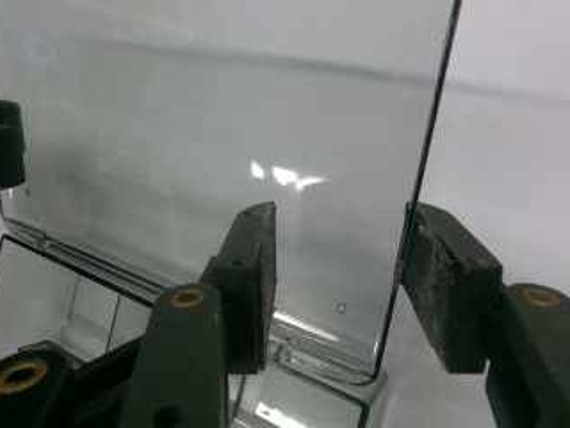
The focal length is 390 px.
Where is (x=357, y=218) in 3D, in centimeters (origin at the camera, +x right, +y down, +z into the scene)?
(2.9, 0.2, 15.1)

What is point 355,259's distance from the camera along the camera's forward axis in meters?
0.155

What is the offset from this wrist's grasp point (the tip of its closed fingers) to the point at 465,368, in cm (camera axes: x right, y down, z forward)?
(1.9, 2.4, -3.8)

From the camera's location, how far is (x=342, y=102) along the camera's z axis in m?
0.154

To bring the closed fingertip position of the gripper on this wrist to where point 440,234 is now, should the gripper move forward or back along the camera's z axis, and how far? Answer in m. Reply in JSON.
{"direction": "back", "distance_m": 0.033}

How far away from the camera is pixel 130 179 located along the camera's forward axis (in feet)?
0.705

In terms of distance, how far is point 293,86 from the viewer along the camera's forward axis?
166 mm

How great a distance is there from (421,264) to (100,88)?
215 millimetres

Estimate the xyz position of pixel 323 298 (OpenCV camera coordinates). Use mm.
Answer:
(17, 36, 163)

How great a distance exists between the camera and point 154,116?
0.208 m

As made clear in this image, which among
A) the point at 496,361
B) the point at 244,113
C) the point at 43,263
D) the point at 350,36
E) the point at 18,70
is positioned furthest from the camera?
the point at 18,70

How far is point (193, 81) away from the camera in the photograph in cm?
19.4

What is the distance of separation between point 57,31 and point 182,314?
258mm

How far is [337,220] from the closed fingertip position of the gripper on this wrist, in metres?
0.046

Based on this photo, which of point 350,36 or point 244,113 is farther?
point 244,113

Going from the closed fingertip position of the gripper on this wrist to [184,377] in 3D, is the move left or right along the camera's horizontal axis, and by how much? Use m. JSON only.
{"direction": "left", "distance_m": 0.030}

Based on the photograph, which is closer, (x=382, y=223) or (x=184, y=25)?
(x=382, y=223)

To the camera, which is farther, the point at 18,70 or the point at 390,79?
the point at 18,70

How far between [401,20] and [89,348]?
226 millimetres

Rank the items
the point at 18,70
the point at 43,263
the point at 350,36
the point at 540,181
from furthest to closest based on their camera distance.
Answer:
the point at 18,70, the point at 43,263, the point at 350,36, the point at 540,181

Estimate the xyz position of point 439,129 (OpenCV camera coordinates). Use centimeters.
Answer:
(5.9, -3.3, 14.5)

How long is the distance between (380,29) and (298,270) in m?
0.103

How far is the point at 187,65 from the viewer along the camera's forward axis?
0.195 m

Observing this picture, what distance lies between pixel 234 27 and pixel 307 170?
7.8 cm

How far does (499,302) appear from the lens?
0.222 ft

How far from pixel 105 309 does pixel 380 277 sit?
0.151 meters

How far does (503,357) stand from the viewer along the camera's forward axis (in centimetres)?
6.3
